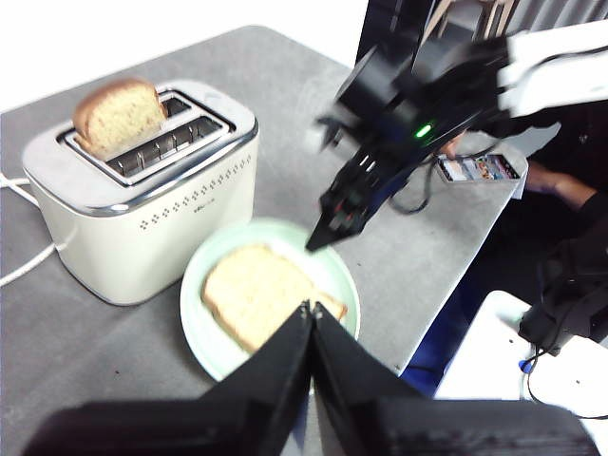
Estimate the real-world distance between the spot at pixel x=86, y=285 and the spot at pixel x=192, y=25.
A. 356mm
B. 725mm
B
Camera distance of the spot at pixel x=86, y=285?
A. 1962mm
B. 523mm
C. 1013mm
B
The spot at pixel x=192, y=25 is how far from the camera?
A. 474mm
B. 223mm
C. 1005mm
C
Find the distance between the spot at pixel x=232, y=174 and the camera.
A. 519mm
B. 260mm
A
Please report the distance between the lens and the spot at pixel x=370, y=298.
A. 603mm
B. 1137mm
A
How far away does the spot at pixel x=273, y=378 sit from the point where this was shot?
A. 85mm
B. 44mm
A
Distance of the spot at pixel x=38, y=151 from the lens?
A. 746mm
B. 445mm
B
